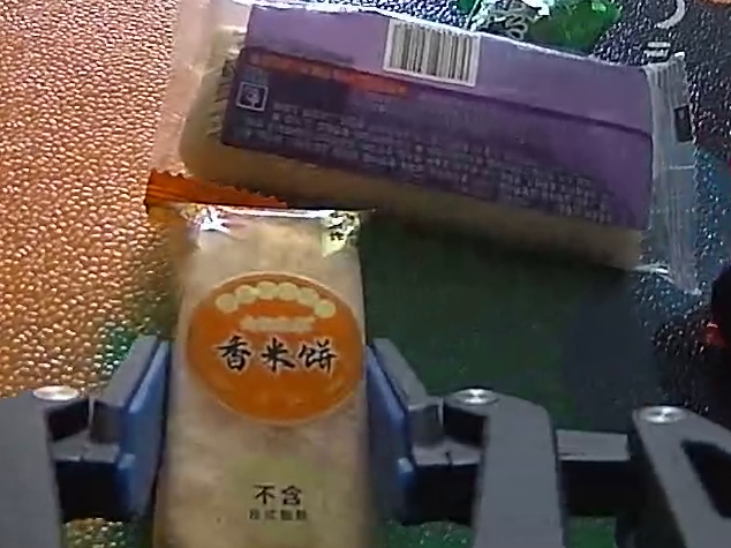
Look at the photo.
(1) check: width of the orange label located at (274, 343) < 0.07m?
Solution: Yes.
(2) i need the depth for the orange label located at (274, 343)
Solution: Around 14.1cm.
